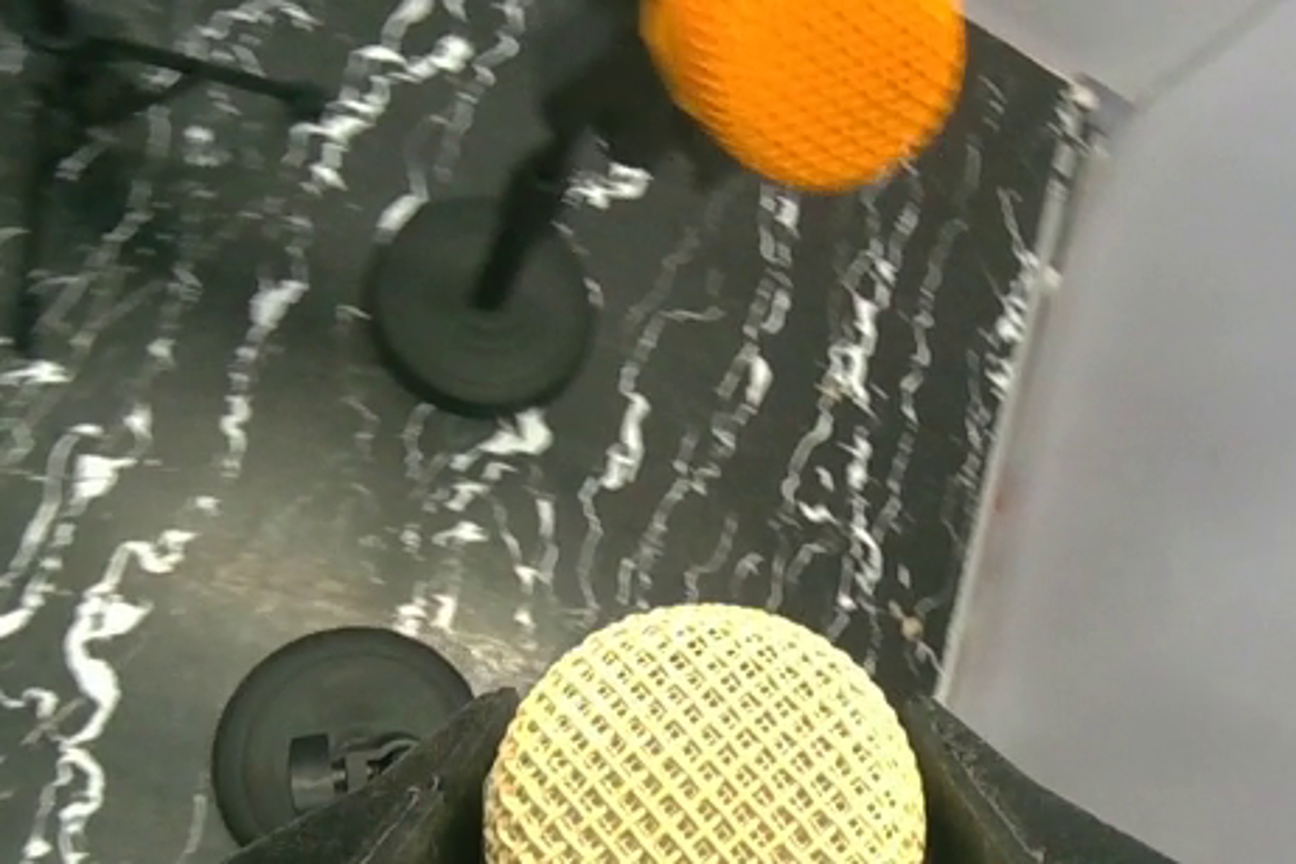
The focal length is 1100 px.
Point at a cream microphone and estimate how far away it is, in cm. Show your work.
Location: (699, 837)
Edge pixels: (483, 844), (927, 844)
Size in the image = 927 − 483 = 444 px
Physical size ≈ 4.6 cm
Depth = focal length × physical size / size in the image = 1100 × 4.6 / 444 = 11.4 cm
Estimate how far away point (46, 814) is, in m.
0.446
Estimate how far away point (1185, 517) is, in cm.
52.1
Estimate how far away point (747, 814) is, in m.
0.112
